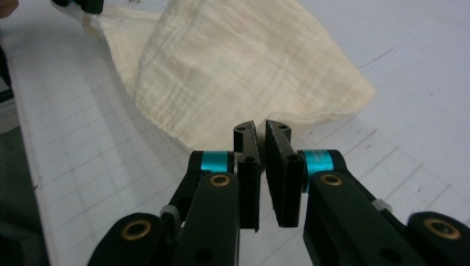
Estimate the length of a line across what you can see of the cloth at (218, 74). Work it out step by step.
True span ~ 20.7 cm
Endpoints: (120, 74), (360, 74)
Apparent span = 360 - 120 = 240 px
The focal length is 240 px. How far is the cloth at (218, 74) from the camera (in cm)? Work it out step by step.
Depth = focal length * true span / apparent span = 240 * 20.7 / 240 = 20.7 cm
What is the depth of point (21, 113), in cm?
22.6
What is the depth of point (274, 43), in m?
0.203
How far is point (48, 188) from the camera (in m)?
0.179
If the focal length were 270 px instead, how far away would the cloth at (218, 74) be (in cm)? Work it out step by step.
Depth = focal length * true span / apparent span = 270 * 20.7 / 240 = 23.3 cm
